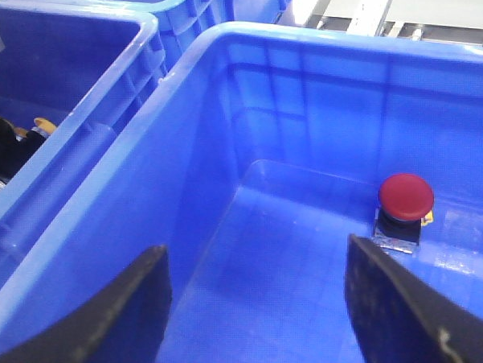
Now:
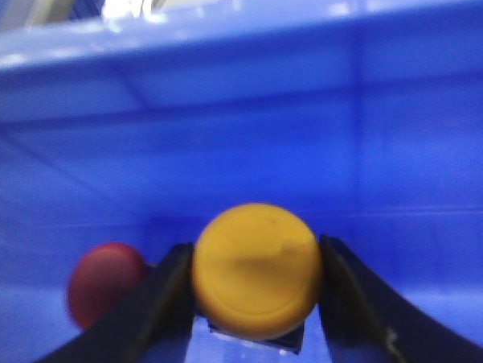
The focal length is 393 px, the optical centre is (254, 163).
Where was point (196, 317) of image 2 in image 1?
on the gripper
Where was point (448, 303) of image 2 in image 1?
out of view
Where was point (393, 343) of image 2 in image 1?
on the gripper
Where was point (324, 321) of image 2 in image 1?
on the gripper
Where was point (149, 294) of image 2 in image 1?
on the gripper
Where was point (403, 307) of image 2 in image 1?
on the gripper
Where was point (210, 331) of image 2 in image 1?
on the gripper
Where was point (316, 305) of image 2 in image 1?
on the gripper
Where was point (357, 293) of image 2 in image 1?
on the gripper
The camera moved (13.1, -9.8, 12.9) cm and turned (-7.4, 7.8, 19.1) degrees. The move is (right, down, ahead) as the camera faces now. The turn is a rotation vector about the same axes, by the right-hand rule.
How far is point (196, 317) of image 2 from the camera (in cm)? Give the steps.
Same point in image 1: it moves with the camera, so can't triangulate
Depth by eye ≈ 8.1 cm
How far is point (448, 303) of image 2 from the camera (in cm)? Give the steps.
Same point in image 1: out of view, so can't triangulate
Depth by eye ≈ 18.9 cm
